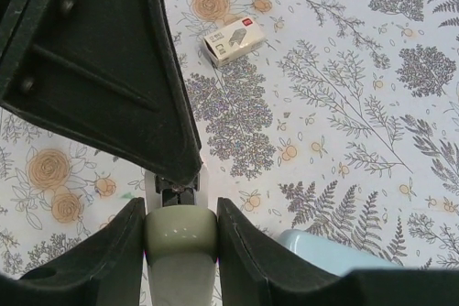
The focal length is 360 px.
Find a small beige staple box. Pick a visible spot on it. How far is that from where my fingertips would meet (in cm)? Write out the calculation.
Where the fingertips would meet: pixel (182, 206), depth ≈ 14.9 cm
Small beige staple box: pixel (241, 37), depth ≈ 35.1 cm
Forward = object depth − fingertip depth = 35.1 − 14.9 = 20.2 cm
Right of the fingertips ≈ 5.6 cm
Down from the fingertips ≈ -13.9 cm
Straight-line distance = √(forward² + right² + down²) = √(20.2² + 5.6² + (-13.9)²) = 25.2 cm
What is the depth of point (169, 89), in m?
0.132
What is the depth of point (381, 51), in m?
0.368
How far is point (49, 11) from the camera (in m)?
0.108
